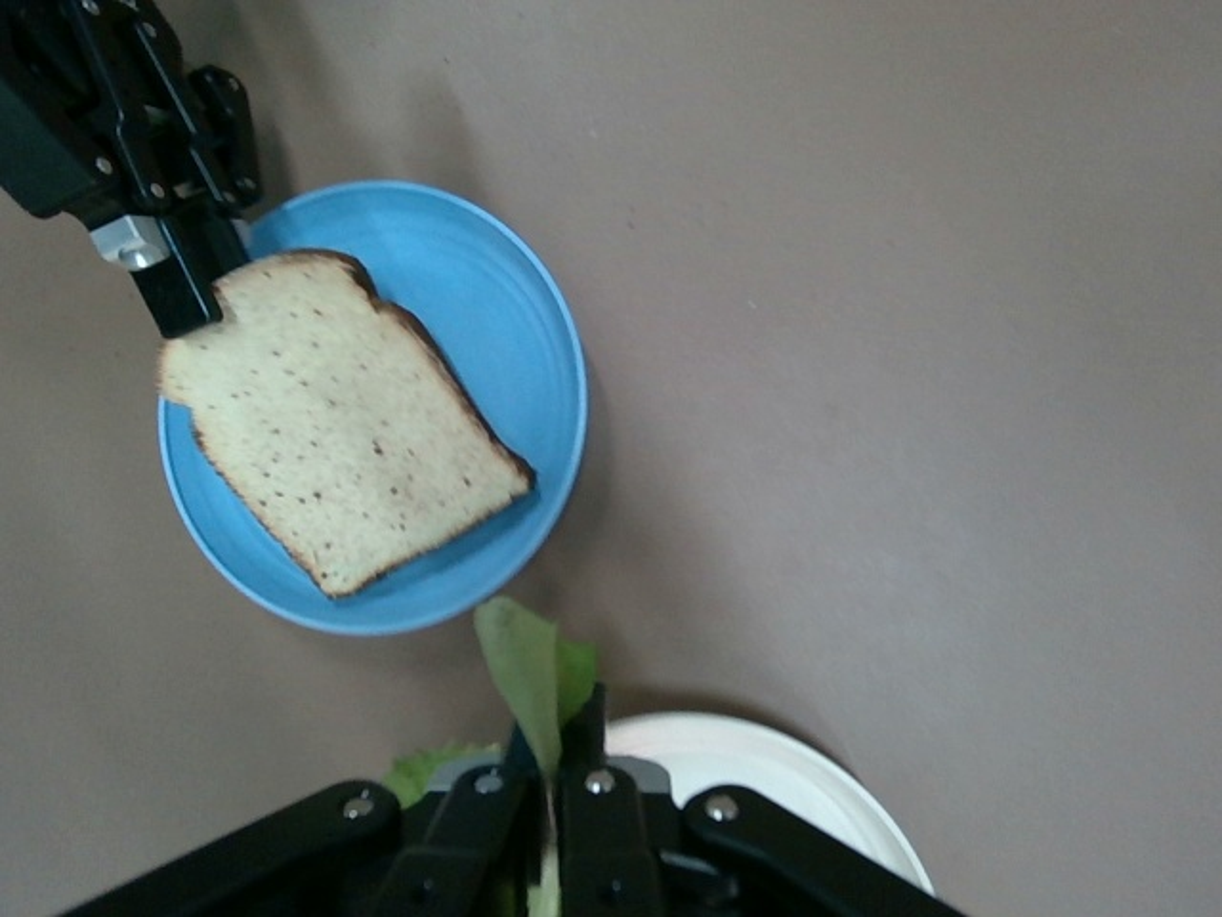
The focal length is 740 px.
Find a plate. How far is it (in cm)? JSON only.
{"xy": [440, 256], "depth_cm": 33.7}
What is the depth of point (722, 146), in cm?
33.3
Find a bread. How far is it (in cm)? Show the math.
Pixel: (333, 415)
Opposite edges: (226, 275), (433, 547)
Size in the image = √((433 − 226)² + (547 − 275)²) = 342 px
Physical size ≈ 13.7 cm
Distance from the camera = focal length × physical size / size in the image = 740 × 13.7 / 342 = 29.6 cm
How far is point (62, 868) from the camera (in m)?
0.36
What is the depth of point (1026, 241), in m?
0.31
